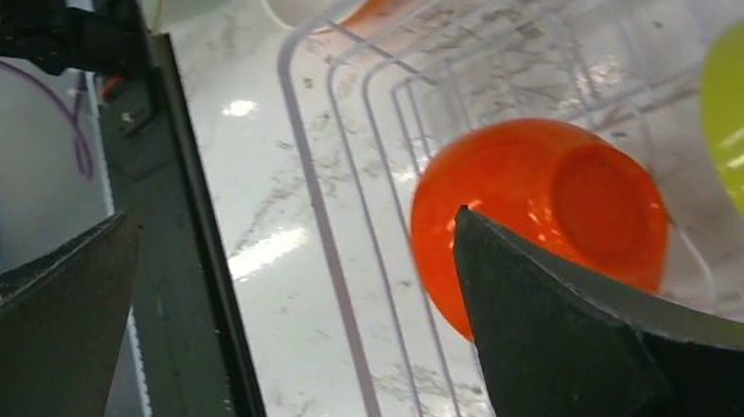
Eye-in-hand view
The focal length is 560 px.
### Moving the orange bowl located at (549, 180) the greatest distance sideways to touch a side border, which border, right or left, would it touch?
left

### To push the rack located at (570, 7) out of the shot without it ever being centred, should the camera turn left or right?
left

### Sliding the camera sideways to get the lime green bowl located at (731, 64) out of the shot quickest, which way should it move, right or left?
left

